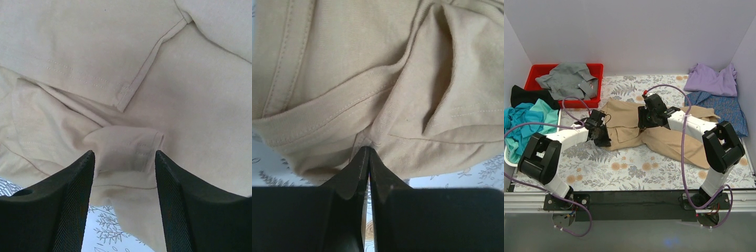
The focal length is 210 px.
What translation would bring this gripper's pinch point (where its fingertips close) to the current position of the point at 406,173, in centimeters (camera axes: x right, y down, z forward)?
(3.0, 1.9, 1.8)

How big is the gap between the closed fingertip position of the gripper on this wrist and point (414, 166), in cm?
4.2

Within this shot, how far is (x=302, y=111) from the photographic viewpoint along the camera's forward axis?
112 mm

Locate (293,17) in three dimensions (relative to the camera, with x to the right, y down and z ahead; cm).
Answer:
(-4.0, -5.1, 9.5)

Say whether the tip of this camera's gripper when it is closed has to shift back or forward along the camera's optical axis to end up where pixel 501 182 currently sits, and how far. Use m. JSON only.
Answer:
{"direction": "forward", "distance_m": 0.120}

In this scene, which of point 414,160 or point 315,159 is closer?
point 315,159

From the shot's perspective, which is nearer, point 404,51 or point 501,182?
point 404,51

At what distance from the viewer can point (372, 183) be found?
0.084 m

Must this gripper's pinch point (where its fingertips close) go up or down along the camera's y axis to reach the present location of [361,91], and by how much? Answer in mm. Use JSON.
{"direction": "up", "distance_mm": 40}

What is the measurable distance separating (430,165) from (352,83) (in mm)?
94

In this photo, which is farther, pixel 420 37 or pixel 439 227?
pixel 420 37

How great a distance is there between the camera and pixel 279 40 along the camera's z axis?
0.318ft

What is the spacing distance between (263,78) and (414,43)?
84 mm

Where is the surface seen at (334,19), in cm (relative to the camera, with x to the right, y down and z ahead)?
(-2.2, -5.3, 10.2)

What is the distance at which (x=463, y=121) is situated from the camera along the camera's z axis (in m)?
0.156

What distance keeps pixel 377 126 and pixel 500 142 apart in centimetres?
11.2

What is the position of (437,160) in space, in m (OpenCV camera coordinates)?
(0.047, 0.027, 0.166)

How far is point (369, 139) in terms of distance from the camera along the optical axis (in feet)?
0.462

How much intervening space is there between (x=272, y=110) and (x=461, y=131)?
0.136 metres

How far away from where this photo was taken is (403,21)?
0.379ft

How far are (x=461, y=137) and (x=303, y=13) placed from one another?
13.8cm

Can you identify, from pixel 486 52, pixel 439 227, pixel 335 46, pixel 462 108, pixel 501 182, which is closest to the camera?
pixel 439 227

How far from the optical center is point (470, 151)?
0.563 ft

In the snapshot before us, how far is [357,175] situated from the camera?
0.092m

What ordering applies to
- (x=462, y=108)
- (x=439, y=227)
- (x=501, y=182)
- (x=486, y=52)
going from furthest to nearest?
(x=501, y=182) > (x=462, y=108) > (x=486, y=52) > (x=439, y=227)

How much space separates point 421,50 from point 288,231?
11.7cm

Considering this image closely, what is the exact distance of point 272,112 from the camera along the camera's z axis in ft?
0.360
